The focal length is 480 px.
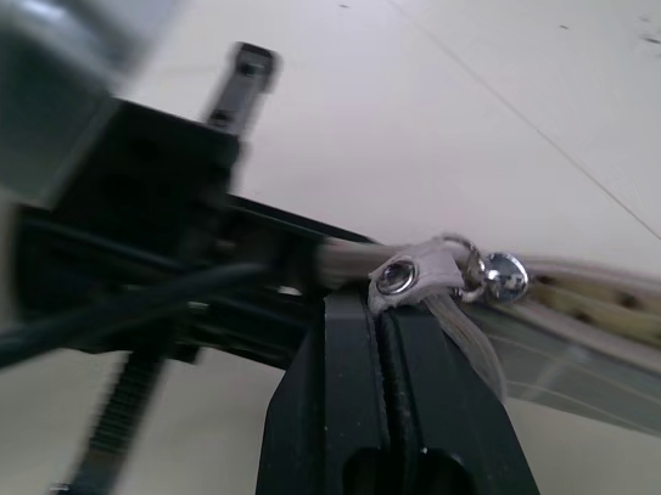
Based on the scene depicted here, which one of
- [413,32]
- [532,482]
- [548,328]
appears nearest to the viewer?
[532,482]

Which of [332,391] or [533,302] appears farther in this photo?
[533,302]

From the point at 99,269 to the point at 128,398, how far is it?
0.092ft

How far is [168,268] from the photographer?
96 mm

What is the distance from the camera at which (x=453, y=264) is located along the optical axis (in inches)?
3.57

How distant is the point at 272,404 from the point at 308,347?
0.036 ft

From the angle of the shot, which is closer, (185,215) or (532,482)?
(532,482)

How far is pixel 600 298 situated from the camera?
9.5 centimetres

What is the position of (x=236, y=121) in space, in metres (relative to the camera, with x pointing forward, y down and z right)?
(0.124, -0.032, -0.024)

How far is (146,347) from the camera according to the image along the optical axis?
0.102 metres

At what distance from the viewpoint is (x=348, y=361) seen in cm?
6.6

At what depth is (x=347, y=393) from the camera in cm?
6.2

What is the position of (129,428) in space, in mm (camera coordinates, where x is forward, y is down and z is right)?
(98, 38, -42)

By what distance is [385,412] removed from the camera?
6.1 centimetres

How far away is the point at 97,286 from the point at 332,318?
0.052 meters

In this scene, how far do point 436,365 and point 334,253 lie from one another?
0.040 metres

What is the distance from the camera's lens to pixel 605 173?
30.7 cm

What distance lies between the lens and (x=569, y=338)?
0.092 metres

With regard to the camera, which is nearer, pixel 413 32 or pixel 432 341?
pixel 432 341

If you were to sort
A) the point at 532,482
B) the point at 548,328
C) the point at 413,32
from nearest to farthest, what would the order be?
the point at 532,482, the point at 548,328, the point at 413,32

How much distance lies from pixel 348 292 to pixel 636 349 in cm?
5.6

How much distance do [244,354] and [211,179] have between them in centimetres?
4.1

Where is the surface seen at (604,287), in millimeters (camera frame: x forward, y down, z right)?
(95, 8, 54)
